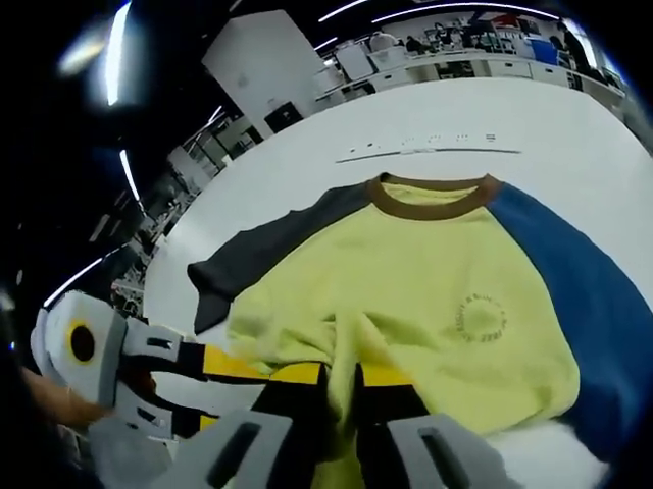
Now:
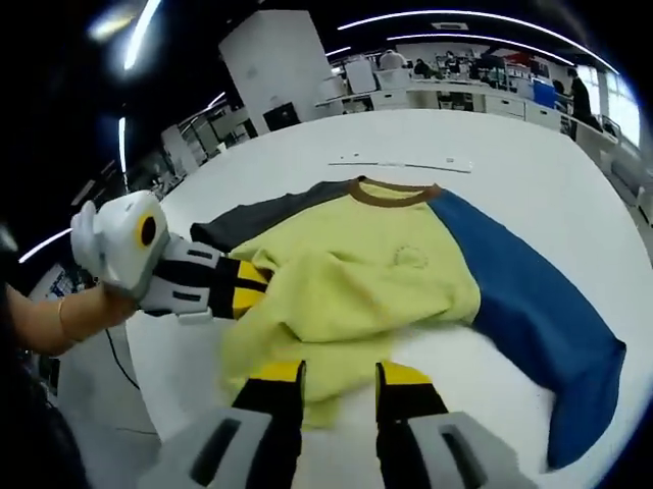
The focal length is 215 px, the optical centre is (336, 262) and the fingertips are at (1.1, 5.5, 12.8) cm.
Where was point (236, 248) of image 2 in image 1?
[238, 296]
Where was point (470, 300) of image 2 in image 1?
[569, 394]
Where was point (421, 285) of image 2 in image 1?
[501, 377]
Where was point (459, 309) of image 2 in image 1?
[554, 409]
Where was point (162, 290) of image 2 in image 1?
[127, 403]
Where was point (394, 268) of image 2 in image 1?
[460, 342]
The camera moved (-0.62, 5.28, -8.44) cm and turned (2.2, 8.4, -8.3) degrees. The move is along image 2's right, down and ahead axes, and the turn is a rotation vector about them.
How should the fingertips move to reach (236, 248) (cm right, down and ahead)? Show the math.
Match in image 1: (238, 296)
Lens distortion: small
Without the rotation = (238, 296) rotated by (-2.2, -8.4, 8.3) degrees = (191, 289)
Disparity in x = 191 - 236 = -45 px
Pixels from centre = 191 - 336 = -145 px
Depth = (focal length * move right - pixels from centre * move ahead) / disparity = (215 * (-0.62) - (-145) * (-8.44)) / (-45) = (-133.3 - 1223.8) / (-45) = -1357.1 / (-45) = 30.2 cm
Right of the camera ≈ -15.2 cm
Down from the camera ≈ -2.2 cm
From the fingertips = (right, down, depth) - fingertips = (-15.2, -2.2, 30.2) - (1.1, 5.5, 12.8) = (-16.3, -7.7, 17.4) cm
Between the fingers? no
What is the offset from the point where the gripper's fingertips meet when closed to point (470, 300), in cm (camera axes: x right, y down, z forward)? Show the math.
Match in image 1: (569, 394)
Lens distortion: too large to triangulate
Estimated depth ≈ 14.0 cm
Right of the camera ≈ 10.3 cm
Down from the camera ≈ 2.9 cm
From the fingertips = (right, down, depth) - fingertips = (10.3, 2.9, 14.0) - (1.1, 5.5, 12.8) = (9.2, -2.6, 1.2) cm
Between the fingers? no
